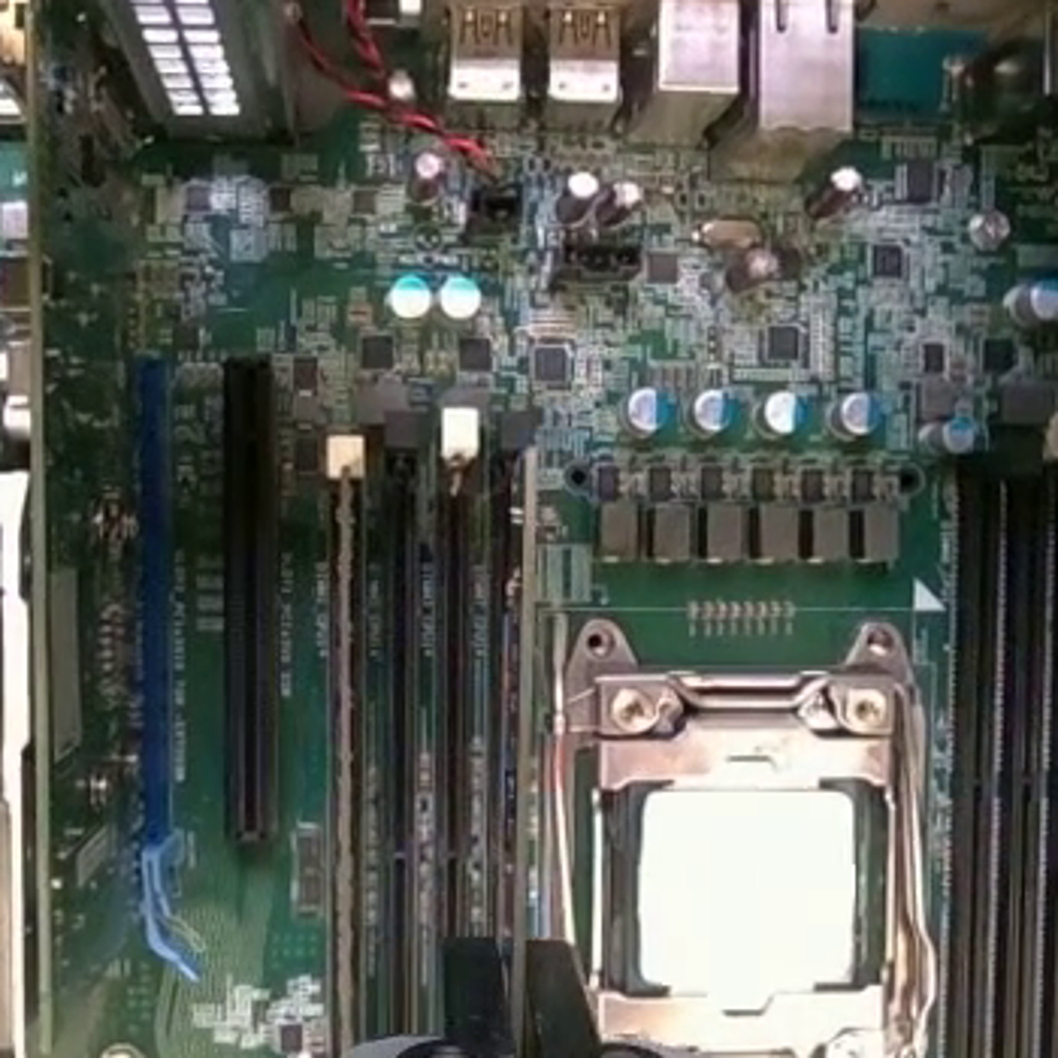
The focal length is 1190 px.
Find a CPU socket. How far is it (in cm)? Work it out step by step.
Pixel: (739, 811)
Opposite edges: (555, 861), (924, 847)
Apparent size = sqrt((924 - 555)**2 + (861 - 847)**2) = 369 px
Real size ~ 7.4 cm
Depth = focal length * real size / apparent size = 1190 * 7.4 / 369 = 23.9 cm
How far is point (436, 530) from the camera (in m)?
0.226
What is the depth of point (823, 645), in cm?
23.5
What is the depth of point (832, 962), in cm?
23.2
